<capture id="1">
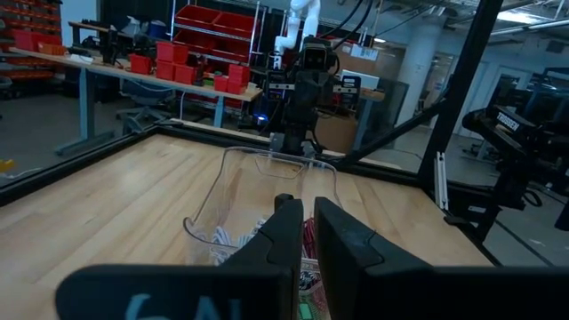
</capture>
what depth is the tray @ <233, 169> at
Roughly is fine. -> 0.6 meters.
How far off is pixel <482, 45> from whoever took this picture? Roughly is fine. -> 0.7 meters.
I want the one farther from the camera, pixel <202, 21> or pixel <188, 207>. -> Pixel <202, 21>.
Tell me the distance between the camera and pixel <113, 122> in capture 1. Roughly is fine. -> 3.4 meters.
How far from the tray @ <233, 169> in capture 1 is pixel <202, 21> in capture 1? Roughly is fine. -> 3.6 meters.
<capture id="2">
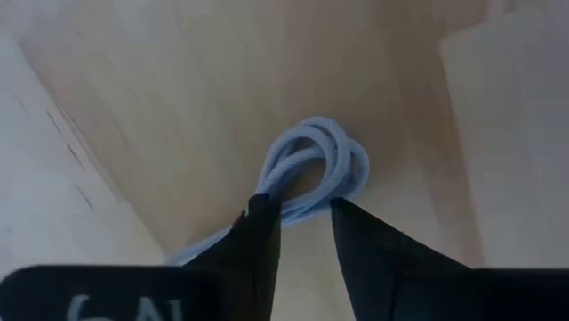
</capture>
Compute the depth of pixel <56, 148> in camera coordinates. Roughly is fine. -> 0.1 meters.
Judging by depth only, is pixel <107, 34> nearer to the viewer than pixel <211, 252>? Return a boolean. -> False
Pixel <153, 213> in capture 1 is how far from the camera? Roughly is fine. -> 0.4 meters.
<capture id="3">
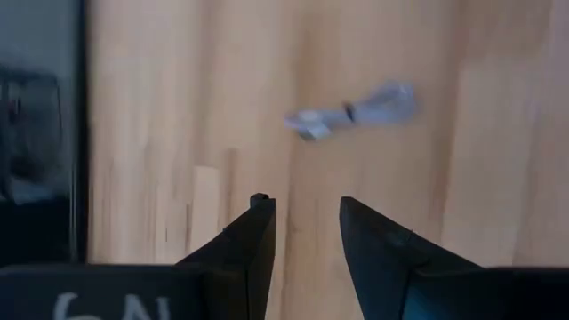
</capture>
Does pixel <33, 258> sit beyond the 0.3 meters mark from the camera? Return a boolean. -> True
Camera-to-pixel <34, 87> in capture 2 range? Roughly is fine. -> 0.1 meters.
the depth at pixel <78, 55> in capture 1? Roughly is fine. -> 2.4 meters.
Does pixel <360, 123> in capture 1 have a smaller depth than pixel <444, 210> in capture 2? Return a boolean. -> False
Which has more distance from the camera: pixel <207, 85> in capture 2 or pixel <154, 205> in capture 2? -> Pixel <154, 205> in capture 2.
